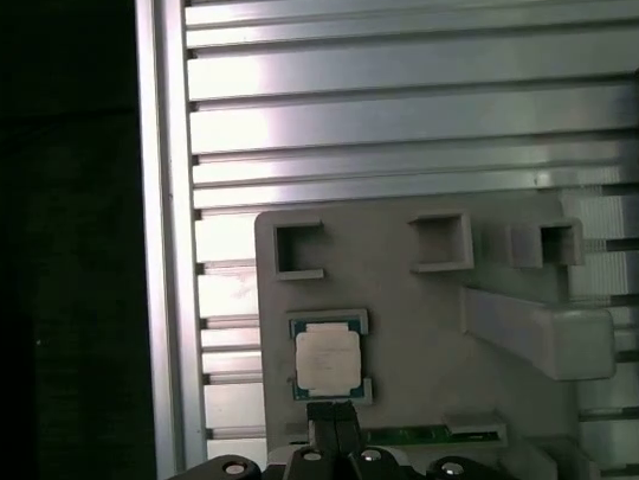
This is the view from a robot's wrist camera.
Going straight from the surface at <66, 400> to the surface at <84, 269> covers 13.0 inches.
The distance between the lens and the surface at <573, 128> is 13.4 inches.
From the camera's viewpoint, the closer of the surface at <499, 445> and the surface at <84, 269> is the surface at <499, 445>.
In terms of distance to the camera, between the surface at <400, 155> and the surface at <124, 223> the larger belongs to the surface at <124, 223>.
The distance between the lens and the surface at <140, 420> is 45.1 inches.
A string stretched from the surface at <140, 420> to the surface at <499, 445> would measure 41.6 inches.
